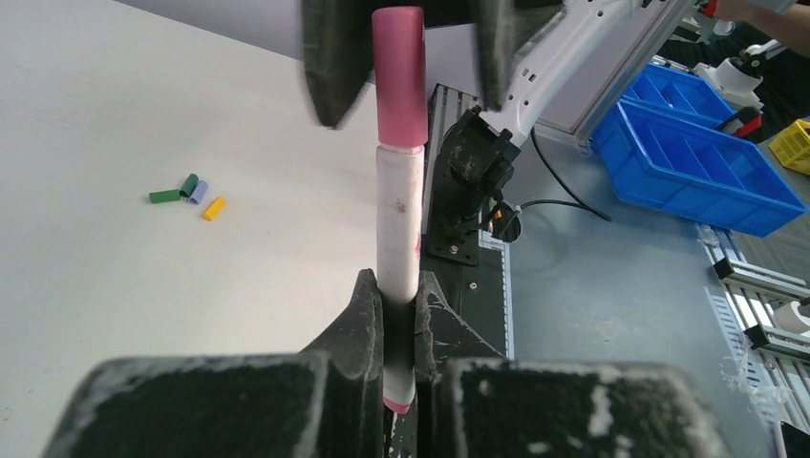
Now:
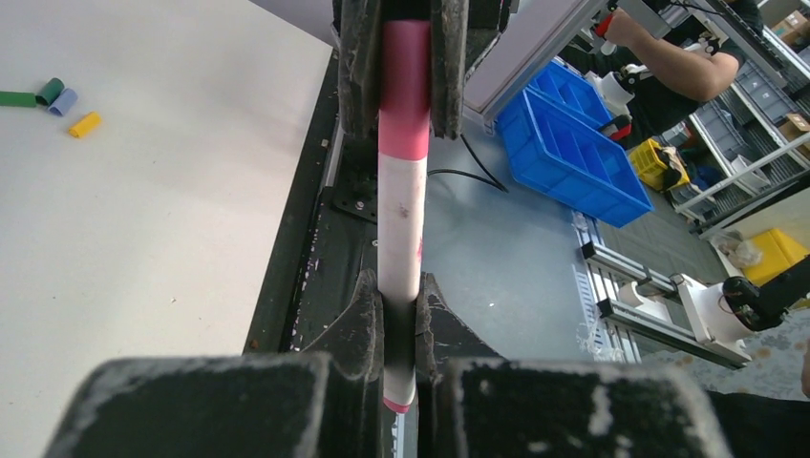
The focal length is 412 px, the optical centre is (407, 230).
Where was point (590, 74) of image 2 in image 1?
[700, 66]
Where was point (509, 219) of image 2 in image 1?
[619, 244]
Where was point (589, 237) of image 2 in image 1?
[723, 252]
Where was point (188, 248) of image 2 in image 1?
[300, 308]
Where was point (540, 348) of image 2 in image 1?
hidden
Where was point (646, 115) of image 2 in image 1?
[783, 98]
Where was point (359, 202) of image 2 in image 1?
[453, 246]
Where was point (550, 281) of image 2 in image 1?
[678, 309]
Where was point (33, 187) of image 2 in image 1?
[180, 267]
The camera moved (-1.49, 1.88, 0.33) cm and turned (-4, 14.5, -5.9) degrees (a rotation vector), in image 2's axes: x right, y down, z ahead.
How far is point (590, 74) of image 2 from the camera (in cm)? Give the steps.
Same point in image 1: (700, 66)
Lens distortion: small
Without the rotation = (700, 66) rotated by (4, -14.5, 5.9) degrees = (584, 79)
Parallax in x = 584 - 590 = -6 px, too small to triangulate
Estimated depth ~ 133.3 cm
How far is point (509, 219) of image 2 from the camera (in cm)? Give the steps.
Same point in image 1: (619, 244)
Lens distortion: small
Without the rotation = (619, 244) rotated by (4, -14.5, 5.9) degrees = (499, 230)
Parallax in y = 230 - 219 = 11 px
Pixels from centre = 230 - 230 = 0 px
Depth = (focal length * move down - pixels from centre * move ahead) / parallax = (412 * 1.88 - 0 * 0.33) / 11 = (774.56 - 0) / 11 = 774.56 / 11 = 70.4 cm
